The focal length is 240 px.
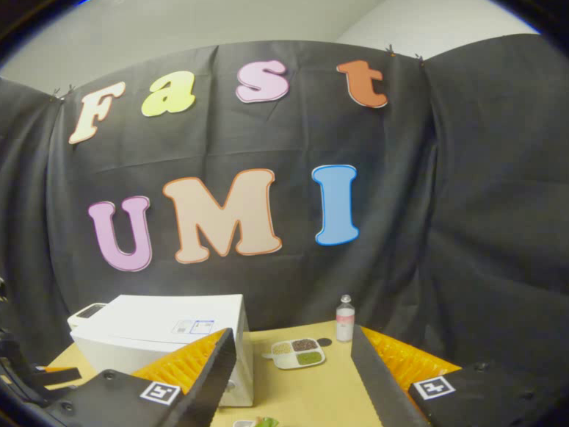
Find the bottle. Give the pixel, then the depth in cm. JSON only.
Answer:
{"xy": [344, 318], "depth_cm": 64.8}

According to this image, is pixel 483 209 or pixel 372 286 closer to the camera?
pixel 483 209

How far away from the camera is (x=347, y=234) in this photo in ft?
2.58

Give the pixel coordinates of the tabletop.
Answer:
(327, 411)

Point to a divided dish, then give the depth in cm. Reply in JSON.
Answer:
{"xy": [298, 353], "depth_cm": 60.5}

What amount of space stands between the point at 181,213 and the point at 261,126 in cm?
41.2

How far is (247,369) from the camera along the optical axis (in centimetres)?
43.0

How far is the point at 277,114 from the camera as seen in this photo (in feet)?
2.41

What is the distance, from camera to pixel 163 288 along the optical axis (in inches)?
27.94

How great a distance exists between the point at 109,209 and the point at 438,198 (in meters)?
1.22

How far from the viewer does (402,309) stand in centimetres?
84.2

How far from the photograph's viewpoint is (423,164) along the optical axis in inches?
31.04

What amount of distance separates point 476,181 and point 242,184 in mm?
780

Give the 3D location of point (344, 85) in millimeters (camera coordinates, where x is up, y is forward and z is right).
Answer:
(572, 765, 227)

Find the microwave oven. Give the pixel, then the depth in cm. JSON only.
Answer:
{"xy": [165, 334], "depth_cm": 39.1}

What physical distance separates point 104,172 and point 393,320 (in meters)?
1.36

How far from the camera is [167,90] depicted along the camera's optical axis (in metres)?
0.68

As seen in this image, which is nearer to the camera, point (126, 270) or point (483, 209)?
point (483, 209)

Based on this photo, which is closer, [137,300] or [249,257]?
[137,300]

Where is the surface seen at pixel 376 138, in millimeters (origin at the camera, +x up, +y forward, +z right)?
(325, 789, 339)

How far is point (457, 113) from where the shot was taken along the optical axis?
0.62 metres
